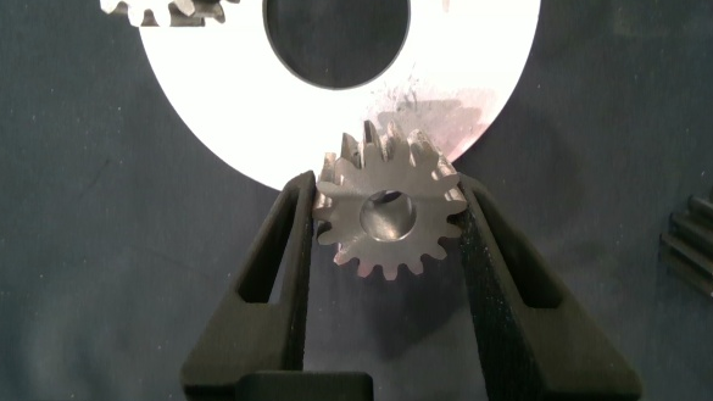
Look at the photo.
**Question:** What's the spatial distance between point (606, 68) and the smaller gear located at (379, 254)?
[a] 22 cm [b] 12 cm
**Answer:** [b] 12 cm

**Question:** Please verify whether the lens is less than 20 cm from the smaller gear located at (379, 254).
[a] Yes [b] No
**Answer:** [a] Yes

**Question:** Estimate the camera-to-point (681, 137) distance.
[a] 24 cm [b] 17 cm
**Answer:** [b] 17 cm

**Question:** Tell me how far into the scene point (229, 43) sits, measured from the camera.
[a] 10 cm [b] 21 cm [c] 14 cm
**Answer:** [c] 14 cm

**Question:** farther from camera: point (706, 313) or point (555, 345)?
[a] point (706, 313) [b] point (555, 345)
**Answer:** [a] point (706, 313)

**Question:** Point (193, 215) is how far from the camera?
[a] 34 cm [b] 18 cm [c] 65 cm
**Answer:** [b] 18 cm

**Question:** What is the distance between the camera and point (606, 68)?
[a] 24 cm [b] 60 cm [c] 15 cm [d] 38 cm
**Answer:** [c] 15 cm

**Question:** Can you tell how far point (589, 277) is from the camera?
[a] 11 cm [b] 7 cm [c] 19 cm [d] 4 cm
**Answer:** [c] 19 cm

